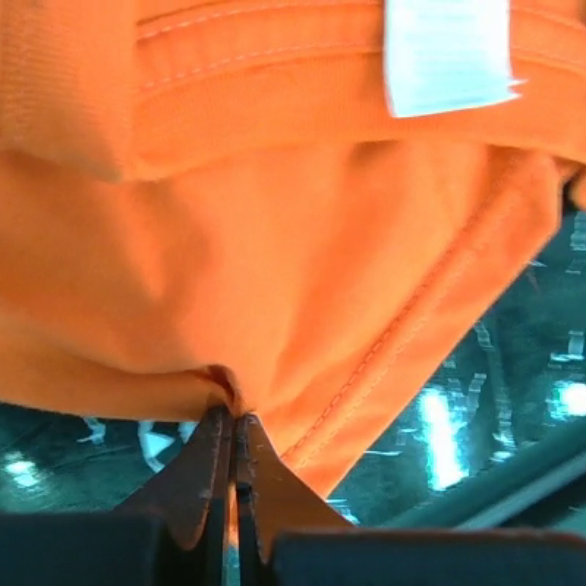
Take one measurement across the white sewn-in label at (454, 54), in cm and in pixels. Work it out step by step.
Actual size ≈ 2.8 cm
Opposite edges: (383, 60), (509, 50)
Size in the image = sqrt((509 - 383)^2 + (60 - 50)^2) = 126 px
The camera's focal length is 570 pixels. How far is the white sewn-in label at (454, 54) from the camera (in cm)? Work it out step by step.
Distance = focal length * actual size / size in the image = 570 * 2.8 / 126 = 12.7 cm
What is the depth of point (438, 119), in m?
0.125
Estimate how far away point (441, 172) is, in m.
0.140
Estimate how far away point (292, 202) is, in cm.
13.4
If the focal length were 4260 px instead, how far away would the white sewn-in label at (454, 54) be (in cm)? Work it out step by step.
Distance = focal length * actual size / size in the image = 4260 * 2.8 / 126 = 94.7 cm
